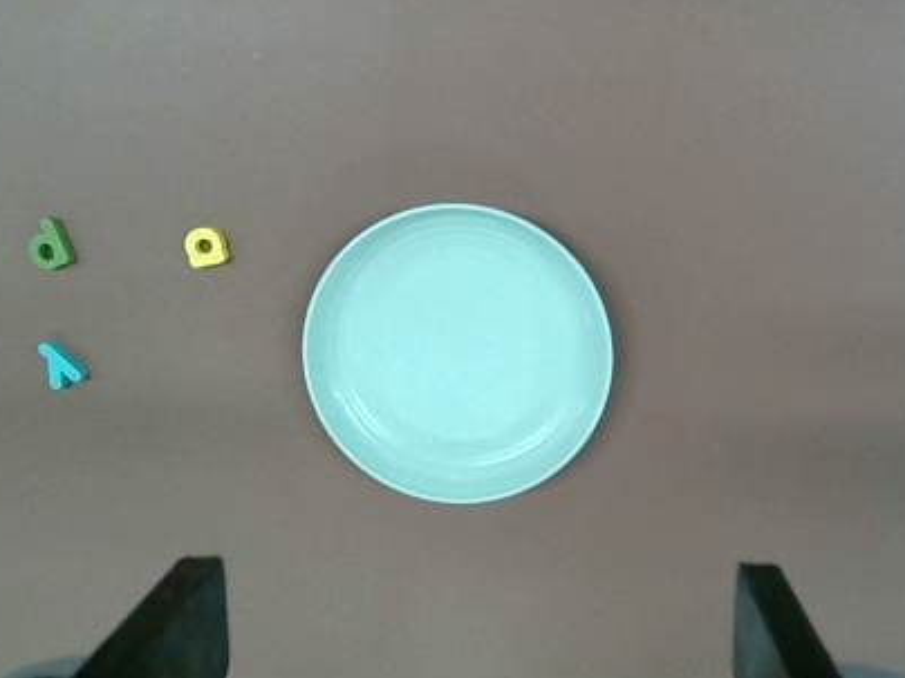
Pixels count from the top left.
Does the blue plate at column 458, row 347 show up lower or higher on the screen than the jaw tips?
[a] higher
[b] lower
a
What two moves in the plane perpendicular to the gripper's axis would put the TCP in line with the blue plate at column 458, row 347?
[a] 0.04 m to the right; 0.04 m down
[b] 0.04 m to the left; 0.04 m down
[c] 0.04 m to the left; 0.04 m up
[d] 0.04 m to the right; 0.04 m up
b
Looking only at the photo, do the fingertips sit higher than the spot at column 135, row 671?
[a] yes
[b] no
a
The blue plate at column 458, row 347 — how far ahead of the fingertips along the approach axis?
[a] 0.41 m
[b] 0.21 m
a
